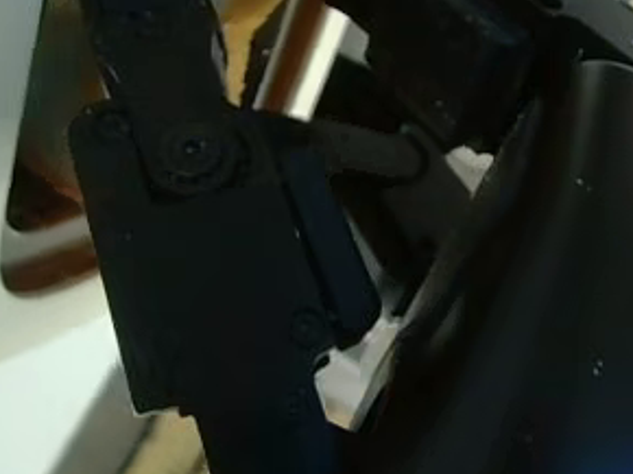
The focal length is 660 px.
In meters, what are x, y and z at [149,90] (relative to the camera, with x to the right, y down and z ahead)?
(-0.020, -0.017, 0.079)

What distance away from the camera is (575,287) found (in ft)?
0.200

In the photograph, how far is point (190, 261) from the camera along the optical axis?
7.5 centimetres

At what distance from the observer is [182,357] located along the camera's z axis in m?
0.073

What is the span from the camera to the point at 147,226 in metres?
0.075

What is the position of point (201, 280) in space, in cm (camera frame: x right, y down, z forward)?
(-1.3, 0.5, 7.4)

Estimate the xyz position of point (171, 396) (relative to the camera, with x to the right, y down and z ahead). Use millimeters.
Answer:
(-15, 17, 72)

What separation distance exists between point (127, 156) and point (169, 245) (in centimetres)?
1.2

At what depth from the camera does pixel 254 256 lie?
7.4cm

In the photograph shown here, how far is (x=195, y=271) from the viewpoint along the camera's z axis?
0.074 m

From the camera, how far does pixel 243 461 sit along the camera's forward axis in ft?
0.232

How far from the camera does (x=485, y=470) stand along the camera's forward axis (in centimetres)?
5.6

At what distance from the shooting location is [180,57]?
8.1 centimetres
